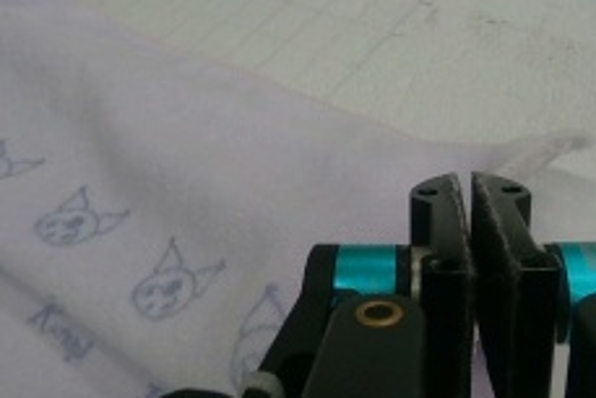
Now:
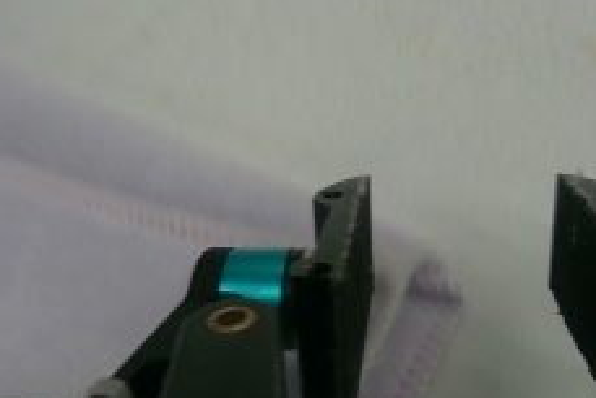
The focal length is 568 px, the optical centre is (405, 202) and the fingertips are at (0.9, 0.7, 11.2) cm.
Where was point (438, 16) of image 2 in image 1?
[562, 95]
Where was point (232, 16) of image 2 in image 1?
[391, 92]
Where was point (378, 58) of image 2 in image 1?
[509, 129]
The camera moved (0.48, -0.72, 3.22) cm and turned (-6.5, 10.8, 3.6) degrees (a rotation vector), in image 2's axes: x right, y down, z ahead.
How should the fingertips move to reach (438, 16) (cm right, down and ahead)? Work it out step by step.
In image 1: (562, 95)
Lens distortion: small, but the point shifts too little to triangulate reliably
Depth ~ 17.4 cm
Right of the camera = (x - centre x) * depth / focal length = (438 - 405) * 17.4 / 568 = 1.0 cm
Down from the camera = (y - centre y) * depth / focal length = (16 - 202) * 17.4 / 568 = -5.7 cm
From the fingertips = (right, down, depth) - fingertips = (1.0, -5.7, 17.4) - (0.9, 0.7, 11.2) = (0.1, -6.4, 6.2) cm
Is that point where the fingertips would close? no
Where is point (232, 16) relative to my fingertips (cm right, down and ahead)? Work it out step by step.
In image 1: (391, 92)
Lens distortion: small
Without the rotation = (391, 92) rotated by (6.5, -10.8, -3.6) degrees = (271, 24)
Shift in x = 271 - 232 = 39 px
Pixels from centre = 271 - 405 = -134 px
Depth = (focal length * move right - pixels from centre * move ahead) / shift = (568 * 0.48 - (-134) * 3.22) / 39 = (272.64 - (-431.48)) / 39 = 704.12 / 39 = 18.1 cm
Right of the camera = (x - centre x) * depth / focal length = (232 - 405) * 18.1 / 568 = -5.5 cm
Down from the camera = (y - centre y) * depth / focal length = (16 - 202) * 18.1 / 568 = -5.9 cm
From the fingertips = (right, down, depth) - fingertips = (-5.5, -5.9, 18.1) - (0.9, 0.7, 11.2) = (-6.4, -6.6, 6.9) cm
Is that point where the fingertips would close? no
